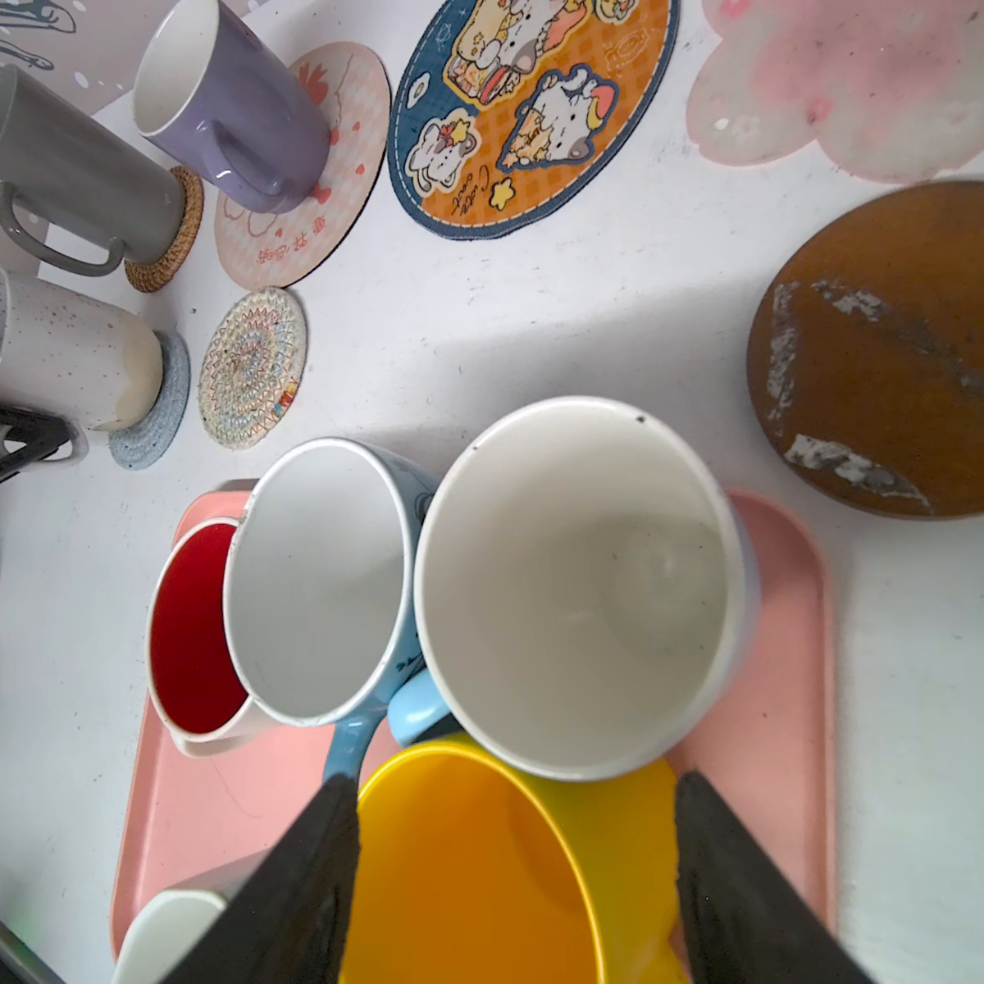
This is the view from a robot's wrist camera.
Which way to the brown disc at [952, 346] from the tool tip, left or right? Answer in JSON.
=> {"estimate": "right"}
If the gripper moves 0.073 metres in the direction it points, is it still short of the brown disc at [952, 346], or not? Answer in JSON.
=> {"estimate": true}
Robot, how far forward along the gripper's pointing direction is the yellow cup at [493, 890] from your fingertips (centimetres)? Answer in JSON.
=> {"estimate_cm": 5.5}
